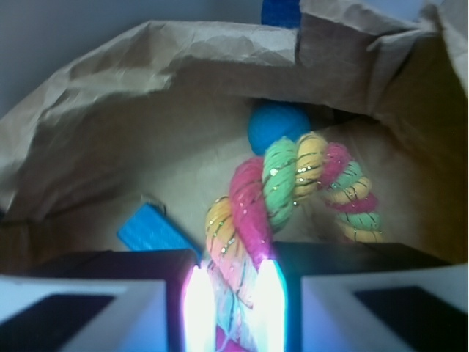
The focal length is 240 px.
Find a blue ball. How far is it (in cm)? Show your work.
Position in the image: (275, 120)
Endpoints: (249, 135), (304, 113)
Span in pixels = √((304 - 249)² + (135 - 113)²) = 59 px
Physical span ≈ 3.7 cm
Depth = focal length · physical span / span in pixels = 240 · 3.7 / 59 = 15.1 cm
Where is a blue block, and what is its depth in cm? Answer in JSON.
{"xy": [147, 231], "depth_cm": 15.9}
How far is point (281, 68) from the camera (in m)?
0.10
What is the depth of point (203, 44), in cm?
9.5
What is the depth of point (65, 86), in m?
0.09
